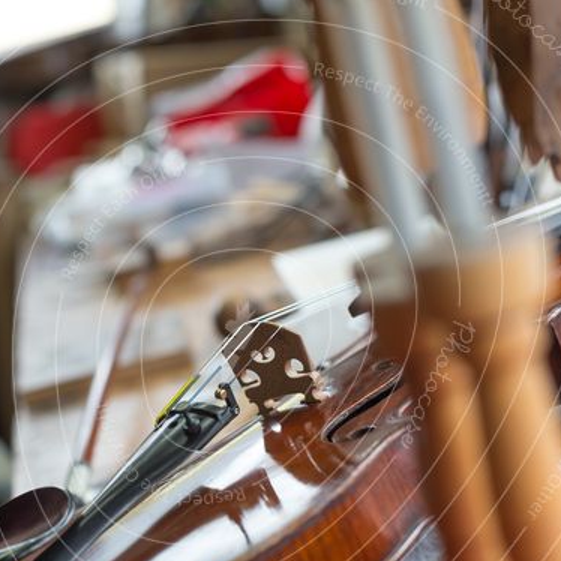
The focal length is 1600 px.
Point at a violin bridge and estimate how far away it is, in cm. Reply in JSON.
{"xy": [272, 365], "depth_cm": 61.6}
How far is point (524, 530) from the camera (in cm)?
52.1
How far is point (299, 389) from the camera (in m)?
0.61
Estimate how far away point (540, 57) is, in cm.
59.6
